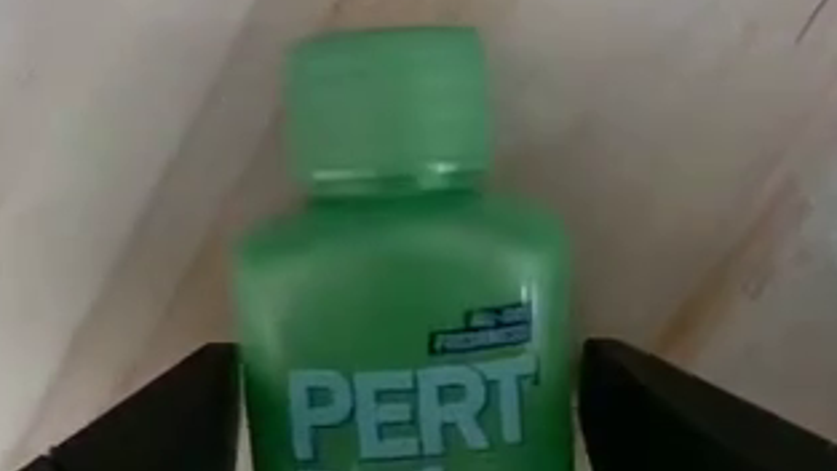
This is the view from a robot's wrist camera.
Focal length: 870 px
> I'm curious how wide the cap @ (389, 116) is. Report lengths in centimetres.
2.1 cm.
> distance camera the cap @ (389, 116)
Report lengths in centimetres.
9.0 cm.
> What's the camera depth reading for the green bottle @ (407, 282)? Report lengths in centimetres.
8.7 cm.
